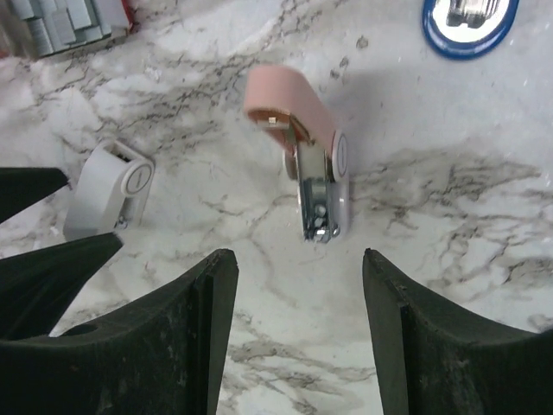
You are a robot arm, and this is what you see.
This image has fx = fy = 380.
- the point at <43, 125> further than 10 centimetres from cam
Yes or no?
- yes
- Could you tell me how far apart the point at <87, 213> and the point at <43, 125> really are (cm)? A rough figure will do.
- Close to 9 centimetres.
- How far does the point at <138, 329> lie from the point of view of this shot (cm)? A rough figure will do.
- Its depth is about 7 centimetres.
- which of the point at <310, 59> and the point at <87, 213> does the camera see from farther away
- It's the point at <87, 213>.
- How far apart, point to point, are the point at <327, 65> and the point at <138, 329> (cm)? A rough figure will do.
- That's roughly 15 centimetres.
